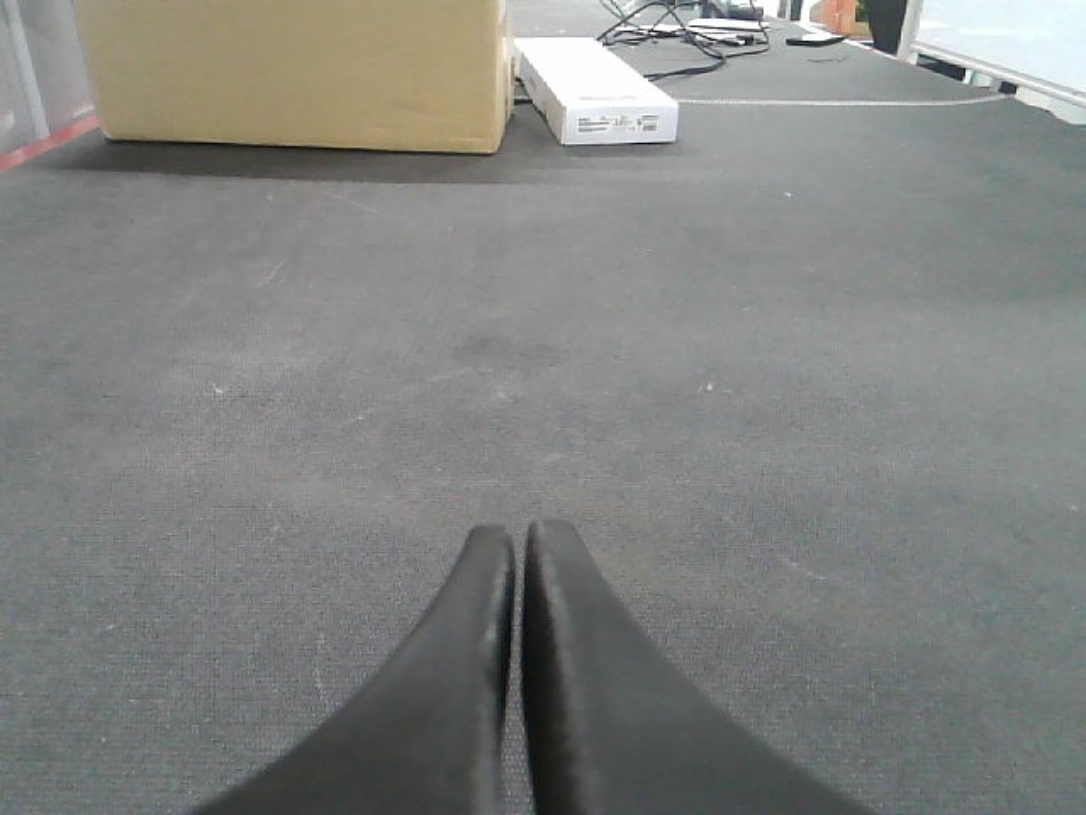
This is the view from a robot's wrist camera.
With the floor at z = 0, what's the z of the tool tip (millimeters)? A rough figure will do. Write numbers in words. one hundred fifty-six millimetres
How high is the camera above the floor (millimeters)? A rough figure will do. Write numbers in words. two hundred forty millimetres
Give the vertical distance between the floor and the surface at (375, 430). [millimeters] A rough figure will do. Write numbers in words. zero millimetres
